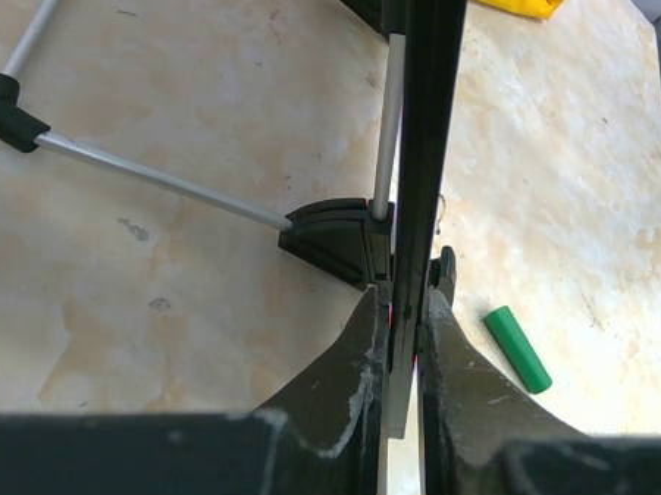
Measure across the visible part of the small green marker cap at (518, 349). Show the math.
True size ≈ 4.0 cm
Endpoints: (494, 312), (544, 388)
Size in the image = sqrt((544 - 494)^2 + (388 - 312)^2) = 91 px
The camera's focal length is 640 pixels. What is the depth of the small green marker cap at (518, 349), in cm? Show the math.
Distance from the camera = focal length * true size / size in the image = 640 * 4.0 / 91 = 28.1 cm
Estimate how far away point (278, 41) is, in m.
0.281
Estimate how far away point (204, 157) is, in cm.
22.6
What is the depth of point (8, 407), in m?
0.154
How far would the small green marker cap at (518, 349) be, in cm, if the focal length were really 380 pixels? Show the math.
Distance from the camera = focal length * true size / size in the image = 380 * 4.0 / 91 = 16.7 cm
